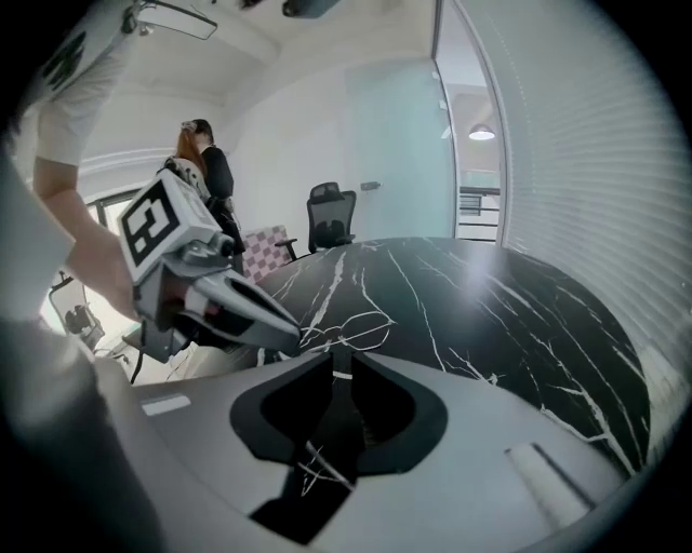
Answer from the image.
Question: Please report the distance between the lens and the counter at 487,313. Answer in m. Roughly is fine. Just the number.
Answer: 0.19

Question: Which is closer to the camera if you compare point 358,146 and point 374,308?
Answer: point 374,308

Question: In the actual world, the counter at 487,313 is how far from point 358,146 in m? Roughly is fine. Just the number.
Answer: 1.80

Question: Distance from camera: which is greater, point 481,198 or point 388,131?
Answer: point 481,198

